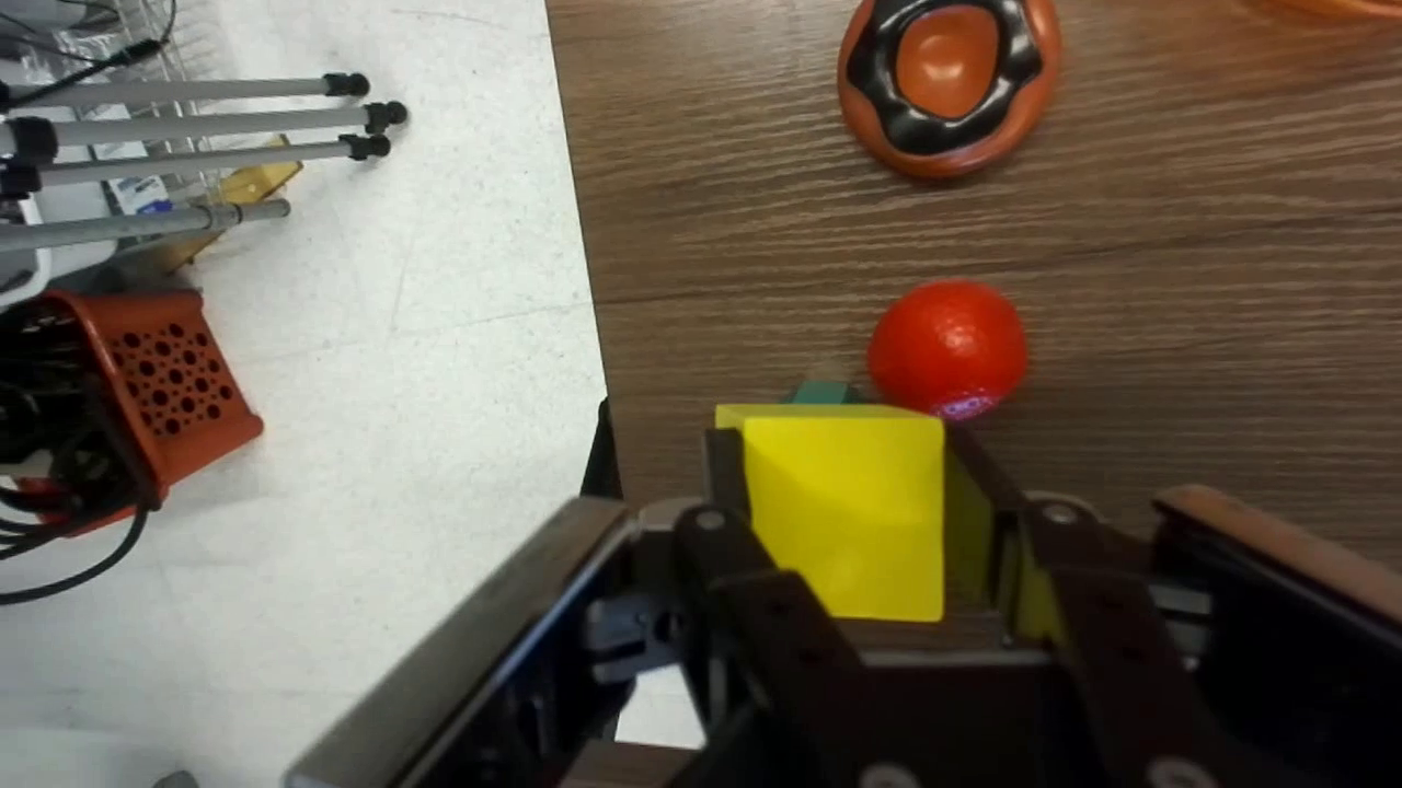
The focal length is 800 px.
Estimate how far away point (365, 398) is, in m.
1.179
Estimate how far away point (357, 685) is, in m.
1.340
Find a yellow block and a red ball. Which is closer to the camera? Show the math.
Yellow block: pixel (845, 461), depth ≈ 15.6 cm
Red ball: pixel (946, 351), depth ≈ 22.8 cm
Comparison: 15.6 < 22.8
Closer: yellow block
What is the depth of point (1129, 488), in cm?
25.9
